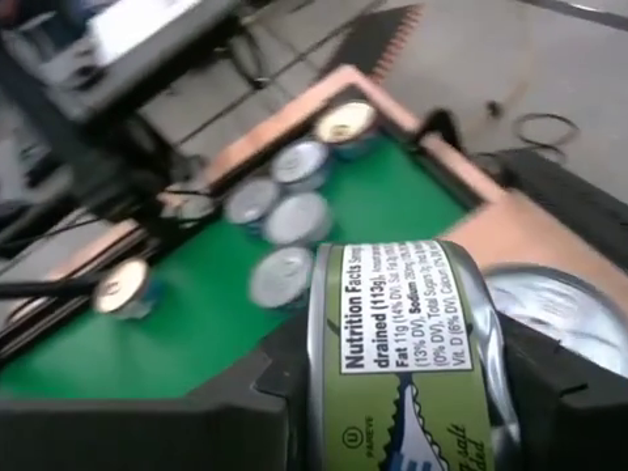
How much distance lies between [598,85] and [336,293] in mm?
1764

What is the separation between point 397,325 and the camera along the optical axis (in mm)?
75

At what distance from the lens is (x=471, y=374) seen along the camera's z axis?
0.223 ft

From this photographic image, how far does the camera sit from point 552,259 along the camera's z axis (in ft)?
0.765

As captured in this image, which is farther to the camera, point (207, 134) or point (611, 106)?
point (207, 134)

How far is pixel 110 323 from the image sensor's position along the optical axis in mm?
653

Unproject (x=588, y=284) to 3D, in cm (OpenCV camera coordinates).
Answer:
(14.7, 2.6, 21.4)

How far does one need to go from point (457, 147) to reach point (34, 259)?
851mm

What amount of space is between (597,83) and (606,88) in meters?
0.044

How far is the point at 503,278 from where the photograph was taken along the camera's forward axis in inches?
9.20

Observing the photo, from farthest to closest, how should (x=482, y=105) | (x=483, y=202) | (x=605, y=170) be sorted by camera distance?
1. (x=482, y=105)
2. (x=605, y=170)
3. (x=483, y=202)

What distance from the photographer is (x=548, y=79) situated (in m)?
1.552

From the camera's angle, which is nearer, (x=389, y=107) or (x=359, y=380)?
(x=359, y=380)

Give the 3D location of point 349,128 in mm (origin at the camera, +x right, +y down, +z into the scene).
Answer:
(51, -146, 582)

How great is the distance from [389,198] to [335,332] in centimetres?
46.5

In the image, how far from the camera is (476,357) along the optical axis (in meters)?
0.070

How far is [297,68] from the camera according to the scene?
96.40 inches
